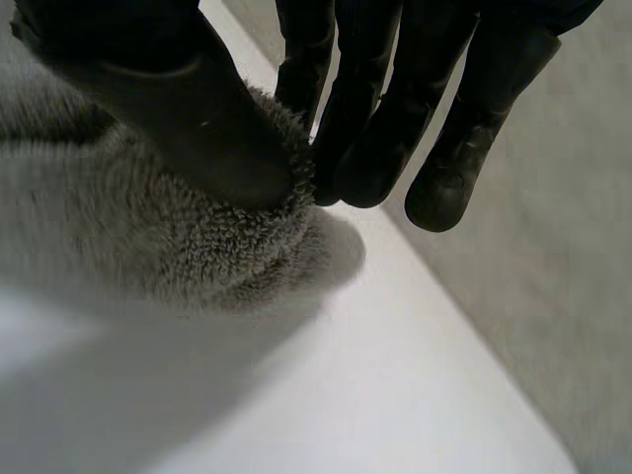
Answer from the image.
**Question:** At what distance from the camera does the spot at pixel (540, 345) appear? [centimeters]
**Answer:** 55.3

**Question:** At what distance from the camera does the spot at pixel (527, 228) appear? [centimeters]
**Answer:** 54.3

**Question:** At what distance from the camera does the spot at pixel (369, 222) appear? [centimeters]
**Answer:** 55.7

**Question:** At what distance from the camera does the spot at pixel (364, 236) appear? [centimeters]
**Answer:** 51.4

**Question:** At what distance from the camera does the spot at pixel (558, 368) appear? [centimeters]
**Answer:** 54.6

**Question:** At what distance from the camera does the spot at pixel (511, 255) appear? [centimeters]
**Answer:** 55.7

